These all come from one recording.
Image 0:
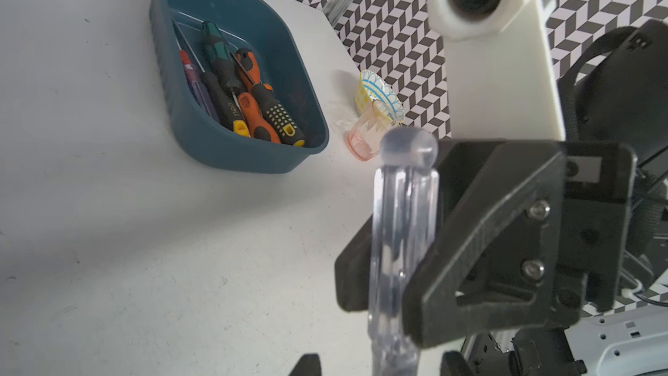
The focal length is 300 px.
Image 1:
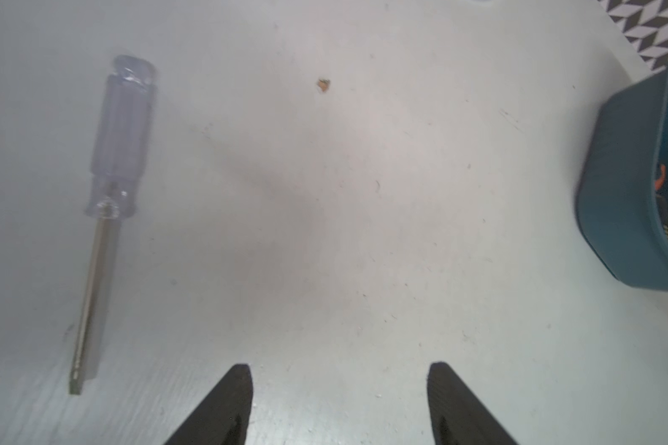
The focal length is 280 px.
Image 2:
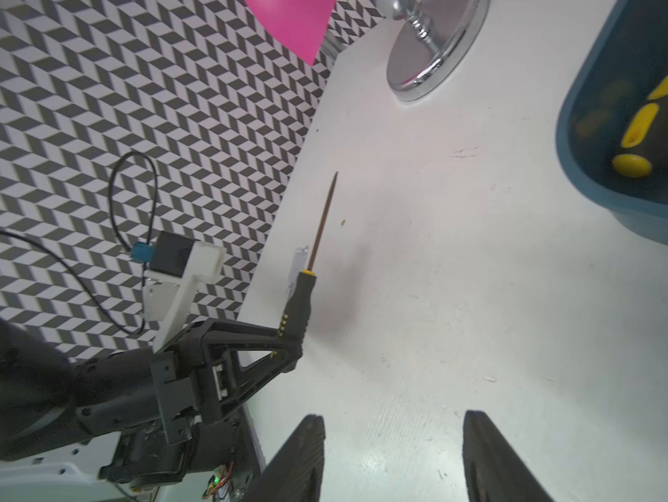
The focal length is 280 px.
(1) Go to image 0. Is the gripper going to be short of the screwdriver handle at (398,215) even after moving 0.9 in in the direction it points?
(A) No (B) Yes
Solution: A
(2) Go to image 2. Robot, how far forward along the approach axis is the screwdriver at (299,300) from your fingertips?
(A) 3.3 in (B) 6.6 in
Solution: B
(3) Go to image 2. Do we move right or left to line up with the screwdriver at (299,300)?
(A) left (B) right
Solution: A
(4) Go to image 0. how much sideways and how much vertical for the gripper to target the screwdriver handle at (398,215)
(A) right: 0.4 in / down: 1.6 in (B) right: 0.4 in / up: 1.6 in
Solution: B
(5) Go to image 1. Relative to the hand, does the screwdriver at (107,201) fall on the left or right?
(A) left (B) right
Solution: A
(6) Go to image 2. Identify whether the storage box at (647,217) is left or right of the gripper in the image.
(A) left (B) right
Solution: B
